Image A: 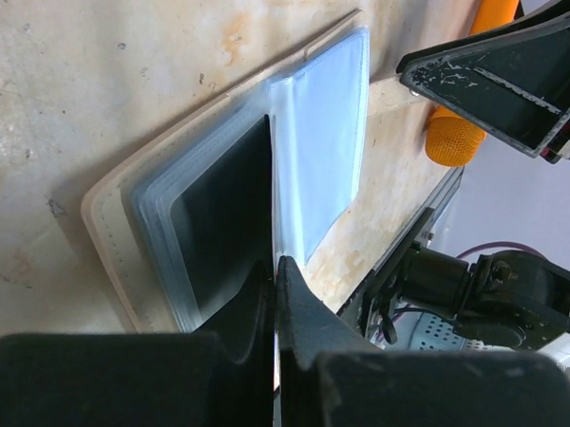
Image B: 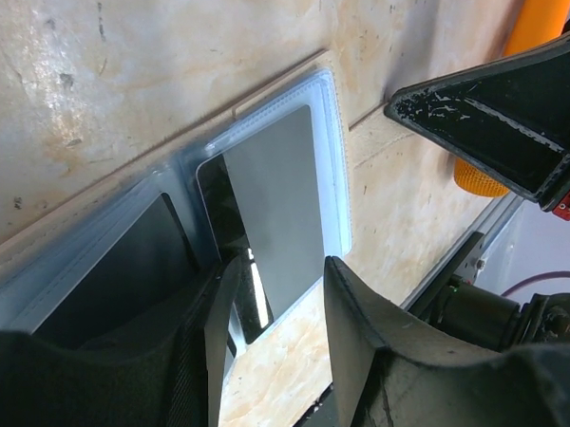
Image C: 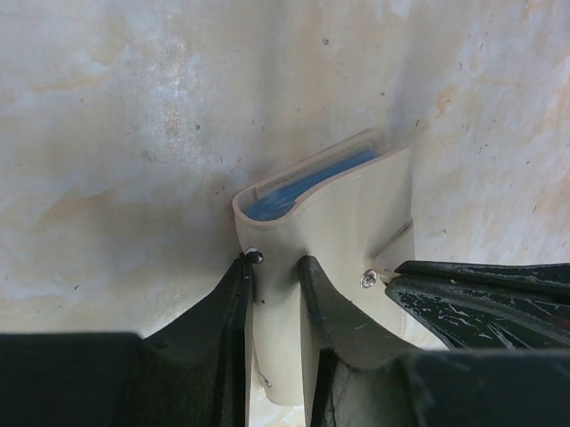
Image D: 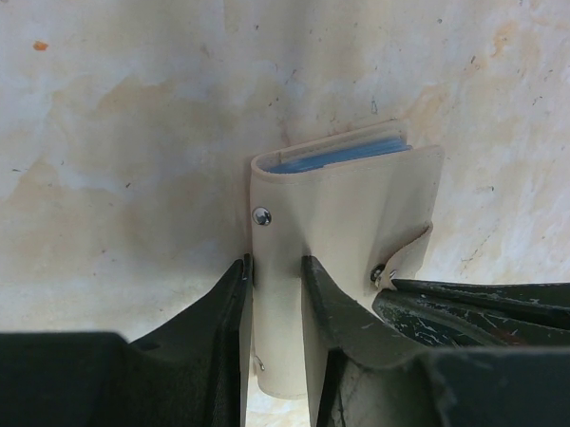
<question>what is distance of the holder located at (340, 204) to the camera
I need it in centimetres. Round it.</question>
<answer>14 centimetres</answer>
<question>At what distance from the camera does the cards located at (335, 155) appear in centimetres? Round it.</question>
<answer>15 centimetres</answer>
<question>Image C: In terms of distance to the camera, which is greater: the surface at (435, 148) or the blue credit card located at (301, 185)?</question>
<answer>the surface at (435, 148)</answer>
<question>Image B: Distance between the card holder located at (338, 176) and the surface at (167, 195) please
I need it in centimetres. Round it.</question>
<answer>10 centimetres</answer>
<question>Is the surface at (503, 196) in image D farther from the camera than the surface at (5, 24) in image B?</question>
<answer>yep</answer>
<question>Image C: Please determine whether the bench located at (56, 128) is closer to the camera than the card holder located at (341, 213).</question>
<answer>yep</answer>
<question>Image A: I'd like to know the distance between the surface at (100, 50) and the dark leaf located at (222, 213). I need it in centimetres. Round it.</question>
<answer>6 centimetres</answer>
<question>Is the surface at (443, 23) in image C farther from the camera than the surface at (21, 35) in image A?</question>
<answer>yep</answer>
